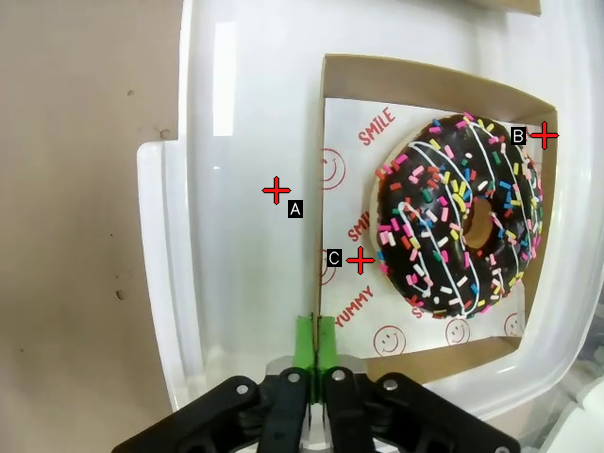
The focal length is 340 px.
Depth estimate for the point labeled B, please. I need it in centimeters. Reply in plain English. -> Depth: 14.3 centimeters.
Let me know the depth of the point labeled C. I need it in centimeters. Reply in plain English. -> Looks like 15.9 centimeters.
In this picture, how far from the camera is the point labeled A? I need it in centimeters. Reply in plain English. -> The point labeled A sits about 14.5 centimeters away.
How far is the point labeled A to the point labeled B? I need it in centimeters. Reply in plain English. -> Estimated: 14.3 centimeters.
